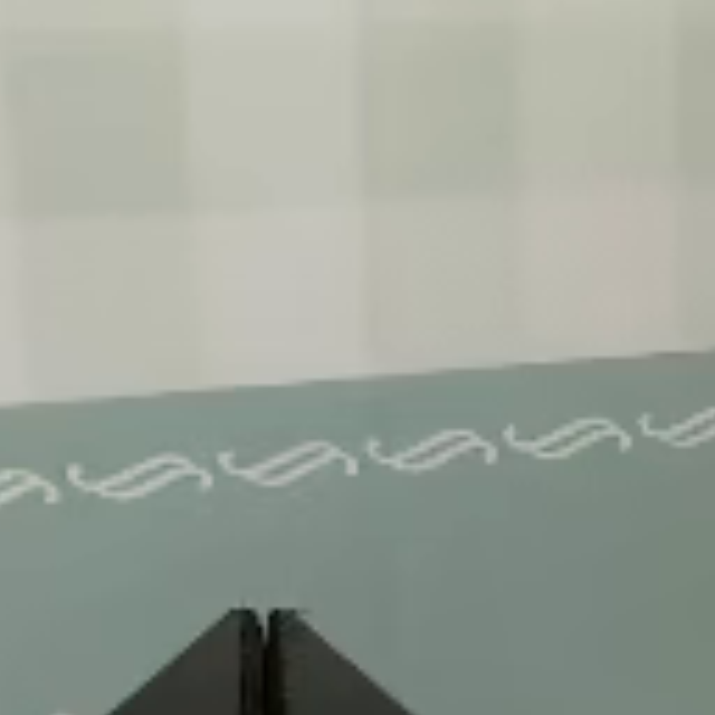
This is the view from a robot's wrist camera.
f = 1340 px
1. What's the depth to the point at [153, 293]?
[a] 0.507 m
[b] 0.299 m
[c] 0.859 m
[d] 0.177 m
[b] 0.299 m
2. So which is further, the point at [159, 198] or the point at [684, 701]?
[a] the point at [684, 701]
[b] the point at [159, 198]
[a] the point at [684, 701]
3. Can you tell how far the point at [36, 432] is from the camera?
[a] 0.902 m
[b] 0.516 m
[c] 1.577 m
[d] 0.295 m
[d] 0.295 m
4. Say the depth of the point at [522, 270].
[a] 0.322 m
[b] 0.465 m
[a] 0.322 m
5. Determine whether the point at [148, 416] is positioned at a distance of less than 0.68 m from the camera.
[a] Yes
[b] No
[a] Yes
